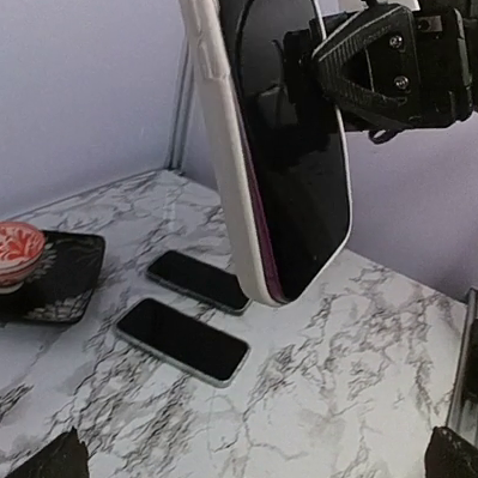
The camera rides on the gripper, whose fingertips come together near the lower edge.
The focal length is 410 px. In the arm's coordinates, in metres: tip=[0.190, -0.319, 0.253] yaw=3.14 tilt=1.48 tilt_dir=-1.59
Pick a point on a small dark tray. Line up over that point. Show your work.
Small dark tray: pixel (56, 294)
Going straight down, the gripper lands: below the picture
Gap right in the picture ≈ -0.202 m
Gap up in the picture ≈ 0.319 m
Picture right, in the arm's axes = (cos(yaw), sin(yaw)) = (cos(3.14), sin(3.14)) = (-1.000, 0.002)
Picture up, in the arm's axes = (-sin(yaw), cos(yaw)) = (-0.002, -1.000)
Move = gap right * picture right + gap up * picture up = -0.202 * (-1.000, 0.002) + 0.319 * (-0.002, -1.000) = (0.201, -0.319) m
Target = tip + move = (0.190, -0.319) + (0.201, -0.319) = (0.391, -0.638) m
Length of the move = sqrt(0.201^2 + (-0.319)^2) = 0.377 m
Lined up already (within 0.02 m)? 0.377 >= 0.02, so no
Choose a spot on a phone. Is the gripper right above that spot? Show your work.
Phone: pixel (194, 348)
Going straight down, the gripper lands: below the picture
Gap right in the picture ≈ -0.019 m
Gap up in the picture ≈ 0.270 m
Picture right, in the arm's axes = (cos(yaw), sin(yaw)) = (cos(3.14), sin(3.14)) = (-1.000, 0.002)
Picture up, in the arm's axes = (-sin(yaw), cos(yaw)) = (-0.002, -1.000)
Move = gap right * picture right + gap up * picture up = -0.019 * (-1.000, 0.002) + 0.270 * (-0.002, -1.000) = (0.018, -0.270) m
Target = tip + move = (0.190, -0.319) + (0.018, -0.270) = (0.208, -0.589) m
Length of the move = sqrt(0.018^2 + (-0.270)^2) = 0.271 m
Lined up (within 0.02 m)? 0.271 >= 0.02, so no
